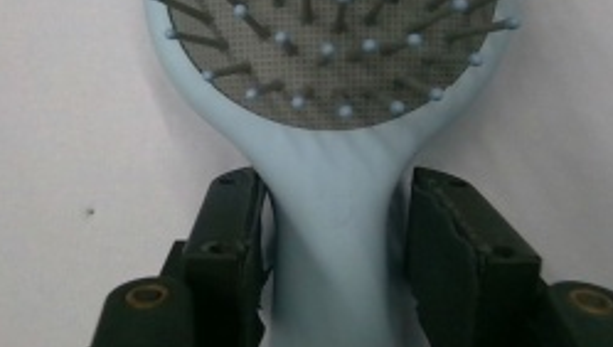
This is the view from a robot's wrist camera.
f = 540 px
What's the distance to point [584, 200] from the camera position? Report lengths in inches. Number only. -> 4.5
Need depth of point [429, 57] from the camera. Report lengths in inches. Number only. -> 3.4
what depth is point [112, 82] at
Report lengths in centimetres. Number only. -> 11.7
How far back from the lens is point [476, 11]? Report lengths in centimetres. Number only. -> 8.7
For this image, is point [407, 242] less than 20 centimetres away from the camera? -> Yes.
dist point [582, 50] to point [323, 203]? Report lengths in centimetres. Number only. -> 7.3
